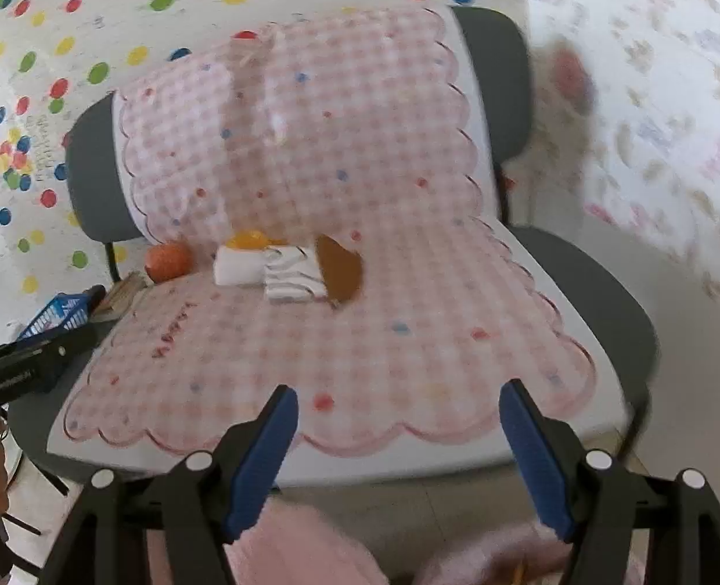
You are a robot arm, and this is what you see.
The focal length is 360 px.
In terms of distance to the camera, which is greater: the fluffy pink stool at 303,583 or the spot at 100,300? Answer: spot at 100,300
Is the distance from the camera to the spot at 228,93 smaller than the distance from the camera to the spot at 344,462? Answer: no
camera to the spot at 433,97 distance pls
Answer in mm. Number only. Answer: 444
